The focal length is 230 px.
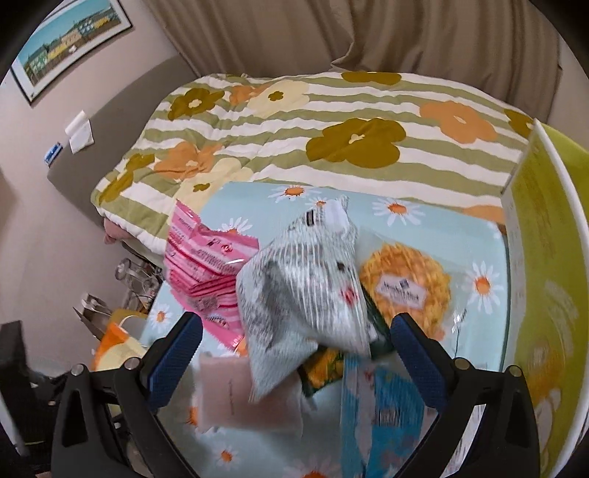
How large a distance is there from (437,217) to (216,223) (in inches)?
10.83

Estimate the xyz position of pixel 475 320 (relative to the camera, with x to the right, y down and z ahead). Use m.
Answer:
(0.166, 0.064, 0.152)

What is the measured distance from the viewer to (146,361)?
0.208 feet

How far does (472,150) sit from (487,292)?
1.831 ft

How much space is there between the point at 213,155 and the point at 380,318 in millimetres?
749

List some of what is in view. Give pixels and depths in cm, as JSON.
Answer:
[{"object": "pale pink pouch", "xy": [243, 393], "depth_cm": 14.7}, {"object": "blue pack", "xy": [383, 401], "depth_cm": 10.6}, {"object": "grey pack", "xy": [306, 291], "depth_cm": 10.0}]

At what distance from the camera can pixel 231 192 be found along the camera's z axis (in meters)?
0.31

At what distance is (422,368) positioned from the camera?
0.07 m

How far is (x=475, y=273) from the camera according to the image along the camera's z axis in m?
0.17

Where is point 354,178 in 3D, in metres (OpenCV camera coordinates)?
(0.138, -0.170, 0.499)

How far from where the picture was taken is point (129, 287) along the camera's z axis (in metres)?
1.02

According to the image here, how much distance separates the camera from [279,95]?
0.79 metres

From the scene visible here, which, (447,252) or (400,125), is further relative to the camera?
(400,125)

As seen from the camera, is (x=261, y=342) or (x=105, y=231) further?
(x=105, y=231)

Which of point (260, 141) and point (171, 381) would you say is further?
point (260, 141)

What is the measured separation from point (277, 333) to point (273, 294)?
2.6 cm

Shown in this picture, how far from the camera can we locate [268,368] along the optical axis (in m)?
0.12

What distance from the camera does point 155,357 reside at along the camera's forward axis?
0.220ft
